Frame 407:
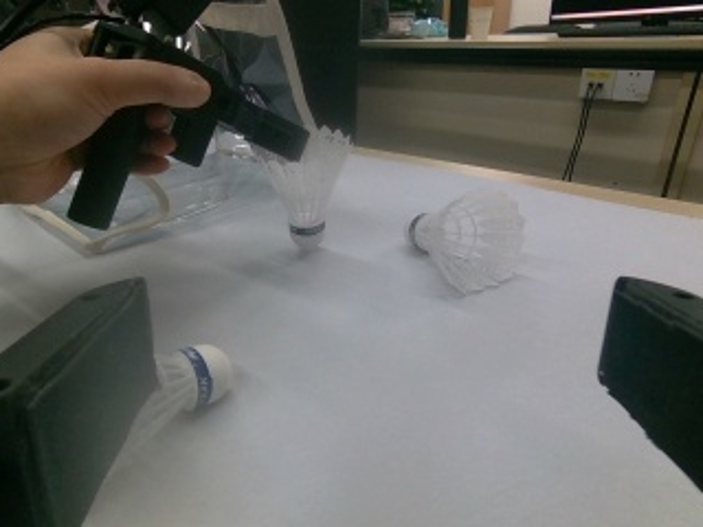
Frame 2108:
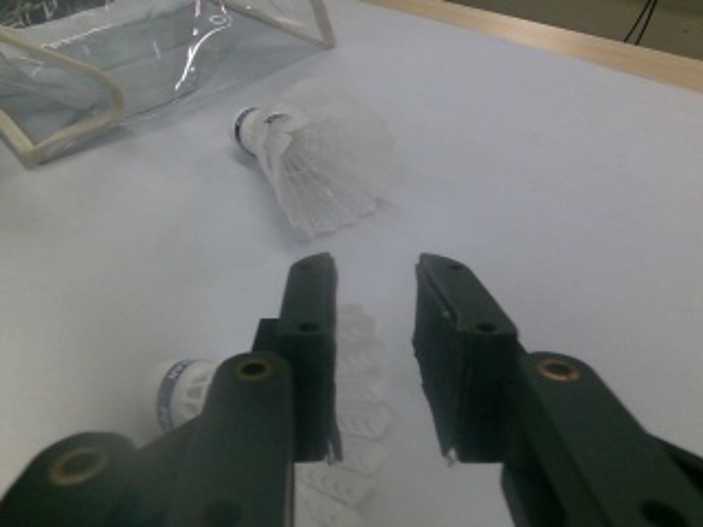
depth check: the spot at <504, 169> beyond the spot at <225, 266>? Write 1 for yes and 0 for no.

1

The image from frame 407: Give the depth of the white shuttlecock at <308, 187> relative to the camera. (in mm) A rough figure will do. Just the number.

320

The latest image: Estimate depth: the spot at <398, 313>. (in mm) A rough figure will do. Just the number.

200

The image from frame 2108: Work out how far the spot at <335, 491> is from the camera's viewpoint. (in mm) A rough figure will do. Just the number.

152

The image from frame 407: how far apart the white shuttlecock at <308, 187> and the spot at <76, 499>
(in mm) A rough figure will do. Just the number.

272

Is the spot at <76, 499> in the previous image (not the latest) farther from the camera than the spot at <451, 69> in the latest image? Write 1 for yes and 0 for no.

0

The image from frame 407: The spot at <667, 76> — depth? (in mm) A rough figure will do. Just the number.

1275

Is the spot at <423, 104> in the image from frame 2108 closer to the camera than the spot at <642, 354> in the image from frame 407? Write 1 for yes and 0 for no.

0

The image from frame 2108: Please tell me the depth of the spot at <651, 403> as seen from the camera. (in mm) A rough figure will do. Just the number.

168

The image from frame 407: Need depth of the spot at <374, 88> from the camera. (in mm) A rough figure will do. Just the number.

1841

